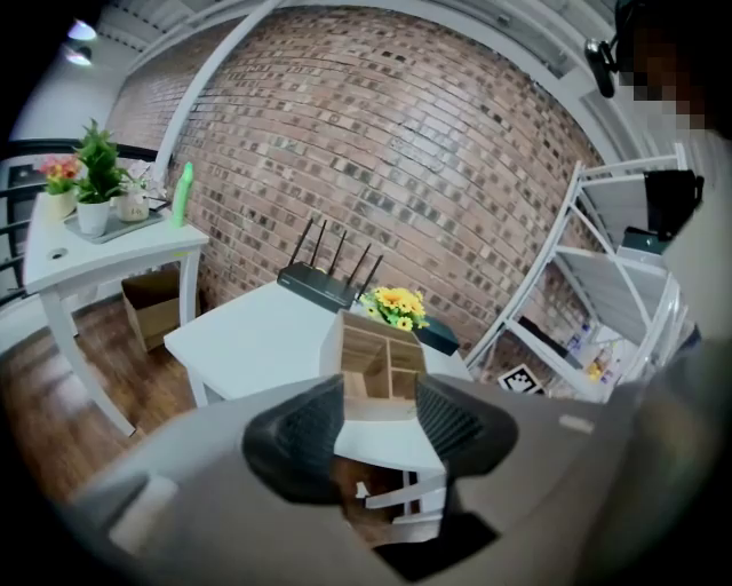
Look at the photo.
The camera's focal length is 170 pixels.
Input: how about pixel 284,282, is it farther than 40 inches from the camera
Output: no
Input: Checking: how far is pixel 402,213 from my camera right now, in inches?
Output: 25.4
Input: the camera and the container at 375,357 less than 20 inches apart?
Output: yes
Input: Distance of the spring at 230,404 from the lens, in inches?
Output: spring not visible
